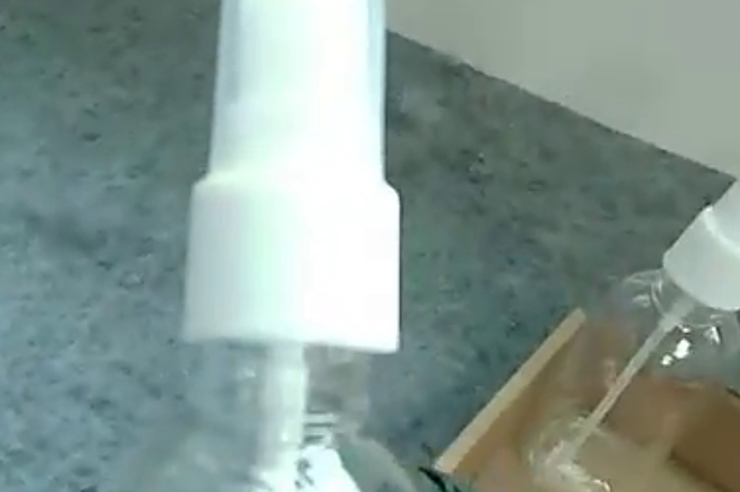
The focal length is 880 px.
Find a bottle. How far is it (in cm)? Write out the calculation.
Pixel: (660, 341)
Edges: (625, 278), (732, 361)
Apparent size = sqrt((732 - 625)**2 + (361 - 278)**2) = 135 px
True size ~ 3.5 cm
Depth = focal length * true size / apparent size = 880 * 3.5 / 135 = 22.8 cm
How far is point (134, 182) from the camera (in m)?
0.39
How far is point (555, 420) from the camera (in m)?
0.29
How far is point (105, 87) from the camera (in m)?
0.42
